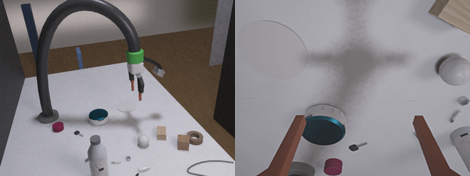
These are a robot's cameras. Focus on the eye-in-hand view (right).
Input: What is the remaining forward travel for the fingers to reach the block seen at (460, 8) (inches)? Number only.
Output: 4.1
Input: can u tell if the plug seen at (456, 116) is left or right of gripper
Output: right
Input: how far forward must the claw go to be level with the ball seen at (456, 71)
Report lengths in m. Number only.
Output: 0.094
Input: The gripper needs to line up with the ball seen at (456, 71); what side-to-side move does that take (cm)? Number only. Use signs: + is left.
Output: -13.0
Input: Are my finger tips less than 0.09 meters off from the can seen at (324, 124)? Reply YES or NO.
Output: NO
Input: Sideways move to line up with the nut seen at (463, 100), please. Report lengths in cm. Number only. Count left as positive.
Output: -19.4
